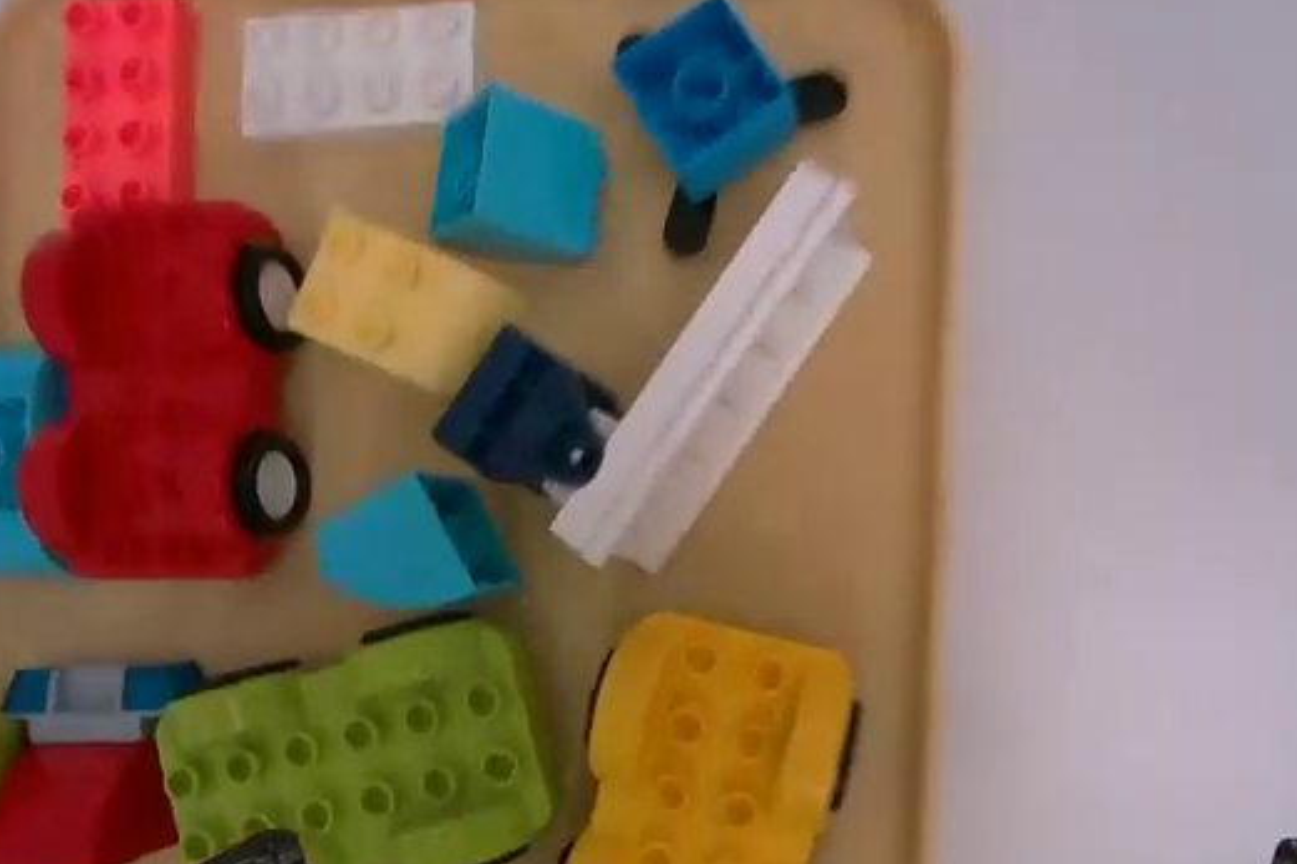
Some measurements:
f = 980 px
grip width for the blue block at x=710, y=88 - 32 mm
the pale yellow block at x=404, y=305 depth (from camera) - 236 mm
